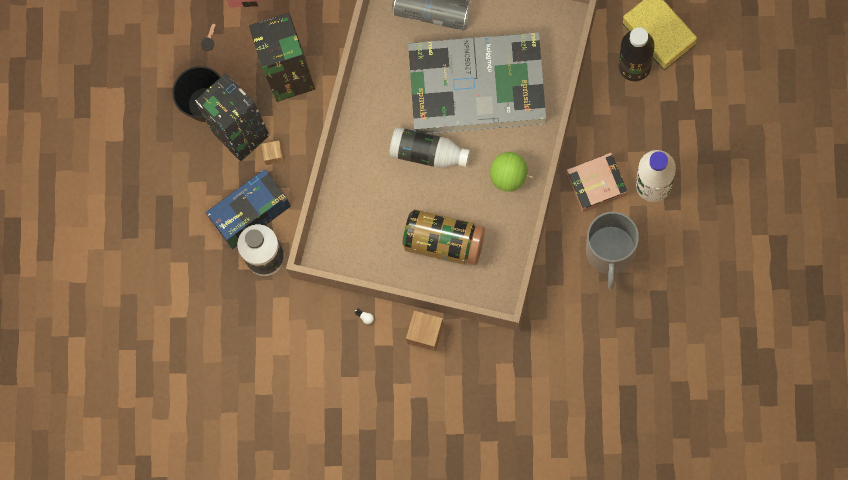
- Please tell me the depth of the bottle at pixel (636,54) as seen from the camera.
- 3.61 meters
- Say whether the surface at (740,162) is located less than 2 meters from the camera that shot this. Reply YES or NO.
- NO
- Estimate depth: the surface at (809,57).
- 3.73 meters
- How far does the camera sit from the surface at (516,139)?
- 3.72 meters
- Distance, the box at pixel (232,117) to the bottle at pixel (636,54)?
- 0.68 meters
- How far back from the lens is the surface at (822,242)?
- 3.66 meters
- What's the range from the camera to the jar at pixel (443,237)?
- 3.61 meters
